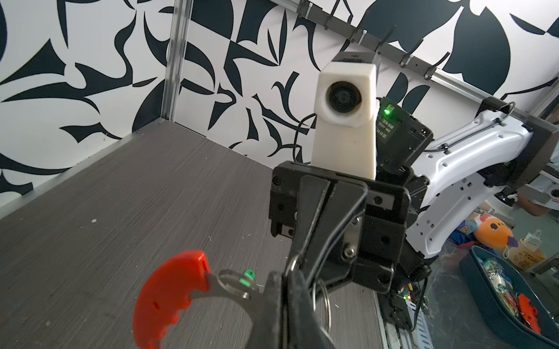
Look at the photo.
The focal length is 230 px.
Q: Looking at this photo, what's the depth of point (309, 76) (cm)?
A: approximately 68.2 centimetres
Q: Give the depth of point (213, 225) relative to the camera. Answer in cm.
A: approximately 53.6 centimetres
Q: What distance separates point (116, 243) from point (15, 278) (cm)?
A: approximately 11.9 centimetres
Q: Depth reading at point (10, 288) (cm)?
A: approximately 33.9 centimetres
